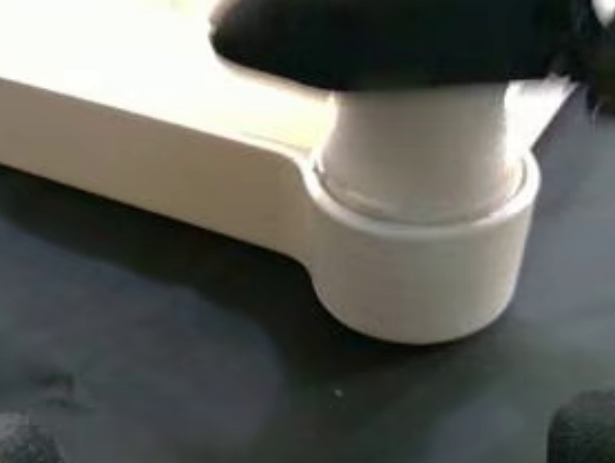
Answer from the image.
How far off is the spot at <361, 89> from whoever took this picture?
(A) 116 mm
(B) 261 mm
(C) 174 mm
(C)
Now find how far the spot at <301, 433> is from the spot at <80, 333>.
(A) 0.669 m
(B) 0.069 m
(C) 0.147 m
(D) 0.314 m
(B)
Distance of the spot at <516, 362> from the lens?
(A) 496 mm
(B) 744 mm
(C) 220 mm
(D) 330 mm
(C)
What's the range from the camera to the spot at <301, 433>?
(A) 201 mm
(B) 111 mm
(A)
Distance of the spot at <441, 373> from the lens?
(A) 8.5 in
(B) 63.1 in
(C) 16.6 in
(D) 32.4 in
(A)
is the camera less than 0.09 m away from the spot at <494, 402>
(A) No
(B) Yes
(A)
